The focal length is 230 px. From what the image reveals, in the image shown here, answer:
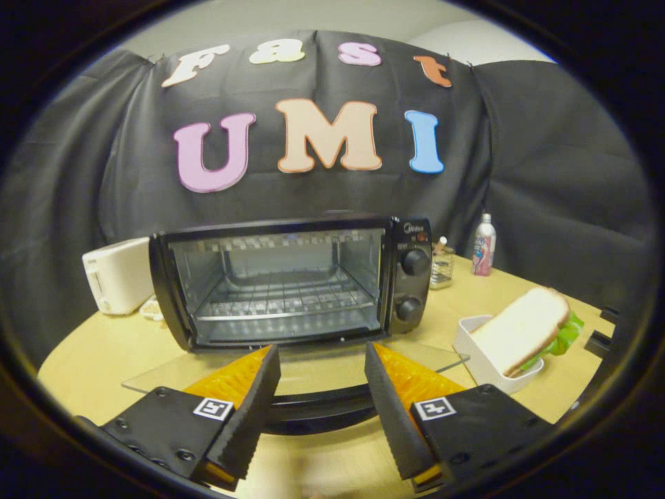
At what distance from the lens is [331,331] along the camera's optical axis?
291mm

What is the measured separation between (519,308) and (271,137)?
2.637 ft

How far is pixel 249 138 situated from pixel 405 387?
800 mm

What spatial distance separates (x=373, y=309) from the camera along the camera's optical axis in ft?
0.978

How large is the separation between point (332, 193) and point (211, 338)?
0.616 metres

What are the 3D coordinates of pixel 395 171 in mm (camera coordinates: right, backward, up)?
(231, -764, 328)

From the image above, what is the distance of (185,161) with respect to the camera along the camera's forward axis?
1.974 feet

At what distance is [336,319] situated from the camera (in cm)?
31.1

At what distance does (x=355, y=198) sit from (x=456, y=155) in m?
0.516

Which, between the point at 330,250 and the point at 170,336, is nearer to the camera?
the point at 170,336

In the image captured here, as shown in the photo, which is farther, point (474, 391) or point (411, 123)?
point (411, 123)

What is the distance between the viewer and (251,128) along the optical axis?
0.622 m

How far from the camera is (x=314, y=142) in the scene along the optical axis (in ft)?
2.228

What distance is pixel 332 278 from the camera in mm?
441

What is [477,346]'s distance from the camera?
0.636ft

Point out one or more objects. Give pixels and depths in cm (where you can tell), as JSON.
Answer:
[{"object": "tabletop", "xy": [90, 367]}, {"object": "sandwich", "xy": [524, 328]}, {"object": "white tray", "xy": [470, 347], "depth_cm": 21.0}, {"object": "oven door", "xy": [298, 371], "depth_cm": 24.1}]

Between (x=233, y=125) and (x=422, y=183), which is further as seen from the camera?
(x=422, y=183)

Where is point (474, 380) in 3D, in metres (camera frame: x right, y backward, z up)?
(0.169, -0.183, -0.173)
